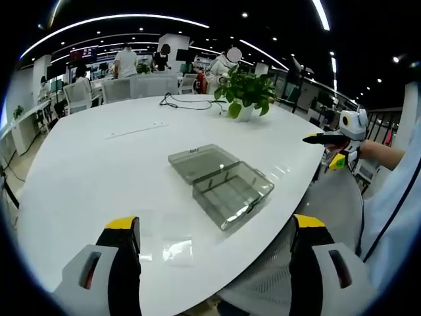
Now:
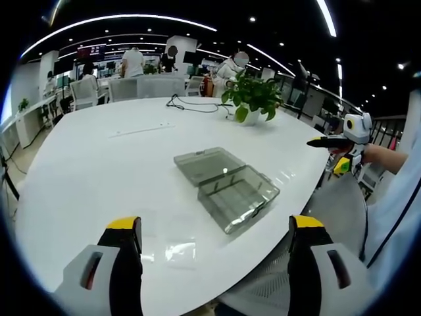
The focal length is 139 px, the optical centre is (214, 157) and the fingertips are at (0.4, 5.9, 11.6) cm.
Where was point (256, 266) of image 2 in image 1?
[253, 262]
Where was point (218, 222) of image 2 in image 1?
[213, 219]
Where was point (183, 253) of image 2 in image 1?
[181, 251]
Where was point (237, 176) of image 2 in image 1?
[231, 172]
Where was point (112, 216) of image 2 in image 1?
[109, 217]
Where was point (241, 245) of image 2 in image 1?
[237, 241]
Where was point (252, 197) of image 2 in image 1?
[247, 193]
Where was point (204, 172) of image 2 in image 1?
[198, 170]
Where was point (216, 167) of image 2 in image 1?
[209, 164]
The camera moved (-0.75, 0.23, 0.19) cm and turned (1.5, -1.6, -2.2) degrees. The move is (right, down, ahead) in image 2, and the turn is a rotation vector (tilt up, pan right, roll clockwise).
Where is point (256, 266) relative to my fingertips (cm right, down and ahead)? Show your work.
Match in image 1: (253, 262)
Lens distortion: too large to triangulate
Depth ≈ 18.7 cm
Right of the camera ≈ 7.9 cm
Down from the camera ≈ 20.0 cm
Offset = (right, down, depth) - fingertips = (7.9, 20.0, 18.7) - (0.4, 5.9, 11.6) = (7.5, 14.1, 7.1) cm
Between the fingers? no
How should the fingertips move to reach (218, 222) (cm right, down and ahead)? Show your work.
Match in image 1: (213, 219)
Lens distortion: small
Without the rotation = (213, 219) rotated by (-1.5, 1.6, 2.2) degrees = (214, 223)
Disparity in x = 214 - 218 = -4 px, too small to triangulate
Depth ≈ 24.7 cm
Right of the camera ≈ 0.9 cm
Down from the camera ≈ 12.7 cm
Offset = (right, down, depth) - fingertips = (0.9, 12.7, 24.7) - (0.4, 5.9, 11.6) = (0.5, 6.8, 13.1) cm
Between the fingers? no
